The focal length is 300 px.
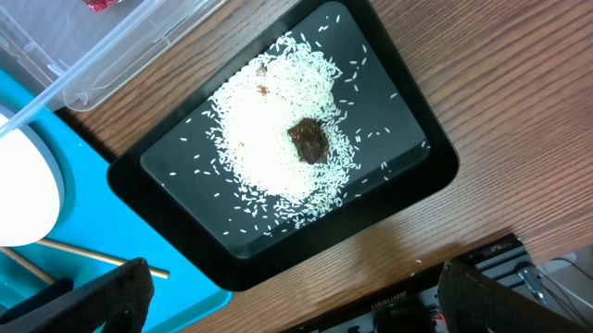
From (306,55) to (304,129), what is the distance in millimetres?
63

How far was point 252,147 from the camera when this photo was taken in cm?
29.3

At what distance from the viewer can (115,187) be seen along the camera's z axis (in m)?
0.280

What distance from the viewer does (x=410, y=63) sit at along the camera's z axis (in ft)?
0.828

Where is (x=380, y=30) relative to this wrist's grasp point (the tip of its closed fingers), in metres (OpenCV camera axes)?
(0.062, -0.131, 0.118)

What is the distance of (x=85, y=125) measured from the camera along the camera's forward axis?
0.982ft

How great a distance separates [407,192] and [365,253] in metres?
0.105

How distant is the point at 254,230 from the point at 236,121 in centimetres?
12.8

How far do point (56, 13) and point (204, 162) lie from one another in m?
0.176

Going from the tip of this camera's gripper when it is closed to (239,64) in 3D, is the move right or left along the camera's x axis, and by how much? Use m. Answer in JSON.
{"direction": "left", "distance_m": 0.047}

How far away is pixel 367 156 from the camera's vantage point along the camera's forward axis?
290 mm

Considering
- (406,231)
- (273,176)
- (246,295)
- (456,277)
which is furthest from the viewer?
(246,295)

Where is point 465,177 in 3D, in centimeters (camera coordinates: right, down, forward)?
(16.9, 1.2, 29.5)

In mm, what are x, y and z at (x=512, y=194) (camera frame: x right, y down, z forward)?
(220, 30, 299)

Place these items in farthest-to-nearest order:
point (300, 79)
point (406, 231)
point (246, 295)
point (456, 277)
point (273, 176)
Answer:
point (246, 295), point (406, 231), point (273, 176), point (300, 79), point (456, 277)

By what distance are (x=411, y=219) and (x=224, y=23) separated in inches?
10.43

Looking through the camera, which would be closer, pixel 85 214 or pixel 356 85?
pixel 356 85

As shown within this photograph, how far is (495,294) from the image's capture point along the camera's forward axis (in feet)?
0.229

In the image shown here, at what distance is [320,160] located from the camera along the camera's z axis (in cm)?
29.2

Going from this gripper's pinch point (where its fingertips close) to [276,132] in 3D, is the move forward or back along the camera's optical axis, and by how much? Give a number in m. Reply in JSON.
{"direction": "forward", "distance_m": 0.188}

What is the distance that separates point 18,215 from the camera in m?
0.342

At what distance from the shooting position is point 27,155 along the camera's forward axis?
30.4 cm

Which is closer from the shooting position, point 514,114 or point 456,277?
point 456,277

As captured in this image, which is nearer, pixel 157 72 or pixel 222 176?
pixel 157 72

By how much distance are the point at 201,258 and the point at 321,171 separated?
0.160 metres

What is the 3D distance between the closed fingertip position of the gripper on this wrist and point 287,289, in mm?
311

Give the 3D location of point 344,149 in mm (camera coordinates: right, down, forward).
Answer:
(48, -15, 288)
